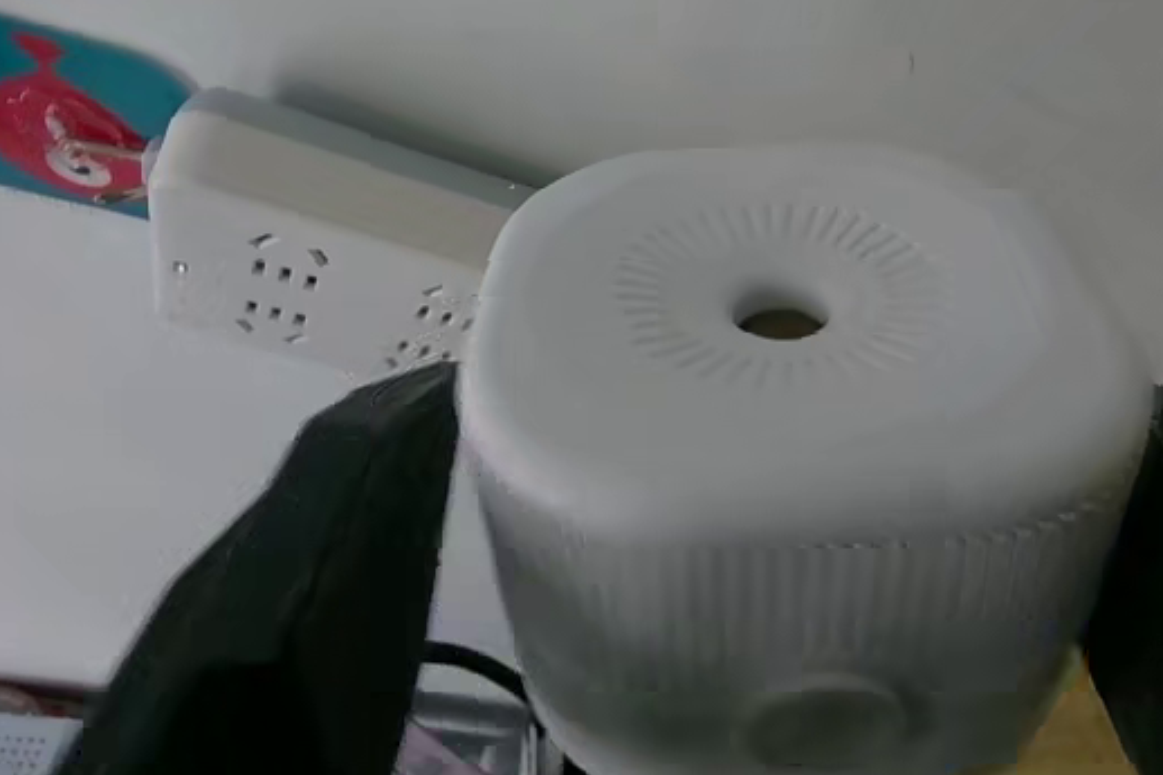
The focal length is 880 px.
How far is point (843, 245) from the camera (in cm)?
9.0
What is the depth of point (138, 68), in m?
0.209
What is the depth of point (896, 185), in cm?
9.8
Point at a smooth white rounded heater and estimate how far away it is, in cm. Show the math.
Pixel: (804, 407)
Opposite edges: (479, 489), (1134, 469)
Apparent size = √((1134 − 479)² + (489 − 469)²) = 655 px
Real size ≈ 5.2 cm
Depth = focal length × real size ÷ apparent size = 880 × 5.2 ÷ 655 = 7.0 cm
